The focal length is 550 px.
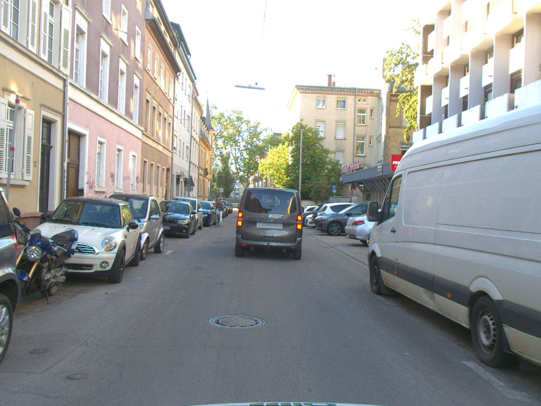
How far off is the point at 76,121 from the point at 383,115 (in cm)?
5067

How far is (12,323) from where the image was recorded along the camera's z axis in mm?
5085

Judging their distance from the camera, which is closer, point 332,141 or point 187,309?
point 187,309

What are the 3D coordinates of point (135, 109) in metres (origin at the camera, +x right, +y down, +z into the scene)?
(-7.13, -4.71, 28.74)

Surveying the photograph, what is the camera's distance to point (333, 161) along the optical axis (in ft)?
207

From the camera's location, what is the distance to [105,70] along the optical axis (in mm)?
22571

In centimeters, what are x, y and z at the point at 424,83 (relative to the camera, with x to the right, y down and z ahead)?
(1460, -1080, 5186)

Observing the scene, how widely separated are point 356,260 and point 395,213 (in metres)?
6.58

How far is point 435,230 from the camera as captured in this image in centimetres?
714

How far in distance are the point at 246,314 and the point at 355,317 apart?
1458 millimetres

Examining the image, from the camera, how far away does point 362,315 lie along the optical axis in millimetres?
7580

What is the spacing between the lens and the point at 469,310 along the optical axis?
6165mm

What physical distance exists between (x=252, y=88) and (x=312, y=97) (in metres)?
44.1

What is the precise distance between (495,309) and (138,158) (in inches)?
1004

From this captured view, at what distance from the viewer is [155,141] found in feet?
112

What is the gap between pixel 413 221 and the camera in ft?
26.4

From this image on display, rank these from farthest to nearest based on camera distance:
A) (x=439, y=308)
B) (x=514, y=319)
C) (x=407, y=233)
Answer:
(x=407, y=233), (x=439, y=308), (x=514, y=319)

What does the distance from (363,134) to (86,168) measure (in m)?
51.7

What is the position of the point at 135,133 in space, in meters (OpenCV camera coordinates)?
(-7.02, -3.42, 28.24)

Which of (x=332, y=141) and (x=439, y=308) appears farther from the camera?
(x=332, y=141)

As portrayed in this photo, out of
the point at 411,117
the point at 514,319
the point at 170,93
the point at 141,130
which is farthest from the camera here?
the point at 411,117

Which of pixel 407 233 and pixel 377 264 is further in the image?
pixel 377 264

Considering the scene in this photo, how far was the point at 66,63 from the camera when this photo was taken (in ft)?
56.3
